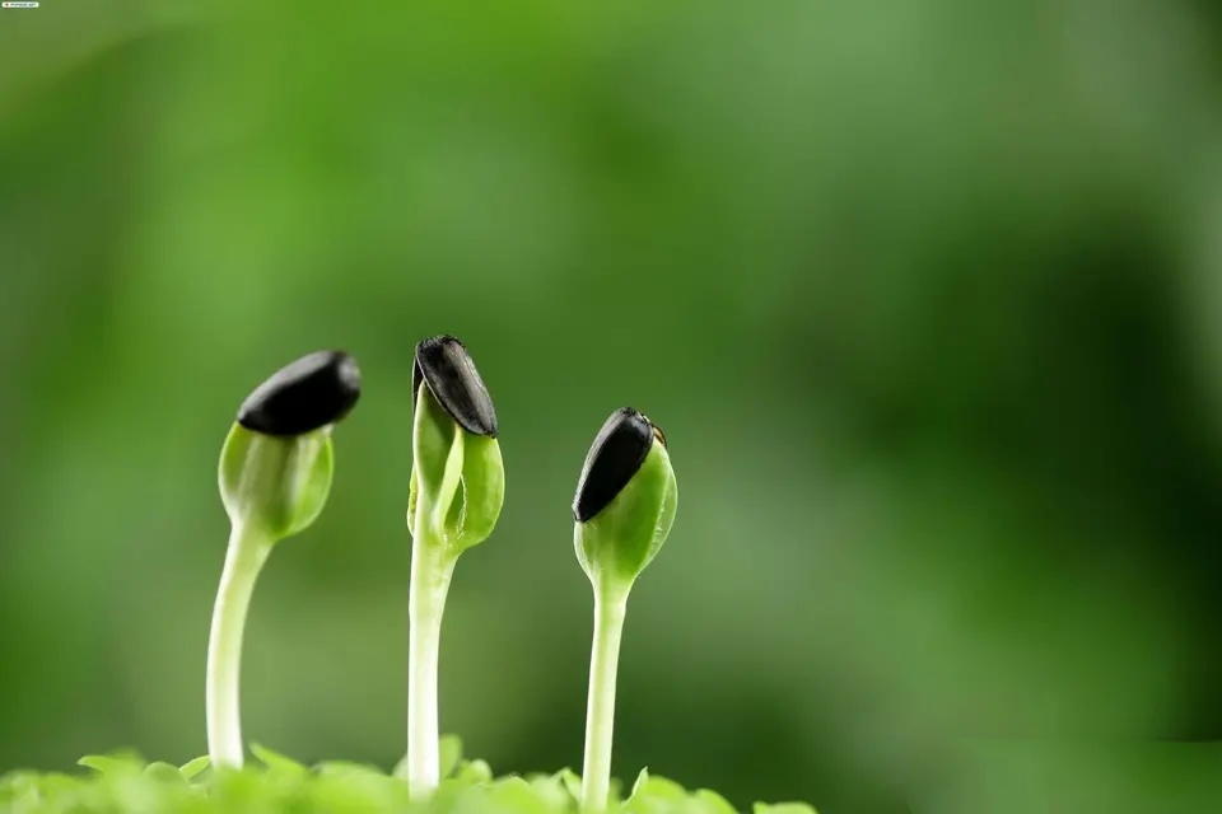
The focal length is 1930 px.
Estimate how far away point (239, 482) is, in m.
0.188
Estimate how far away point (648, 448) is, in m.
0.182
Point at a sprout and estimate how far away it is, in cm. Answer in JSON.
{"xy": [444, 519], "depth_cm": 18.9}
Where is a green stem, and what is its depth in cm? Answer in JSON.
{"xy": [425, 656], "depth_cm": 18.9}
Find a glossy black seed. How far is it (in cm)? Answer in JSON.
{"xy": [303, 396], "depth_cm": 18.1}
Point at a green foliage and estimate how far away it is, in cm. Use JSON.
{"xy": [275, 480], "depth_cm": 18.7}
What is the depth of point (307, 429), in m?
0.182
